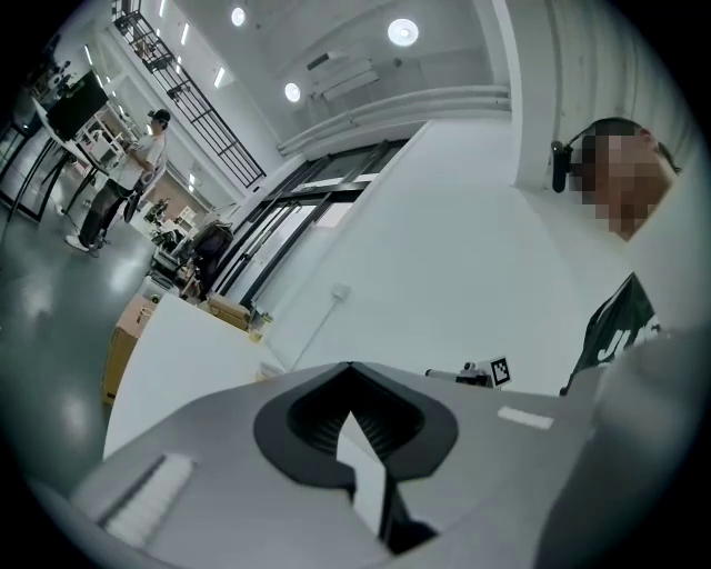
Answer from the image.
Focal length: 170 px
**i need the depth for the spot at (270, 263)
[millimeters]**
1758 mm

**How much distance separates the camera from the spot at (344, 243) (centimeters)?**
113.7 cm

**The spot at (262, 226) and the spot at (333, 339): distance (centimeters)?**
302.2 cm

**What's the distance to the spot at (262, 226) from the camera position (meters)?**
2.913 m

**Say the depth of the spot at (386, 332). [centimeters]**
71.4 cm

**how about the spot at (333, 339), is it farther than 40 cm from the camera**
yes

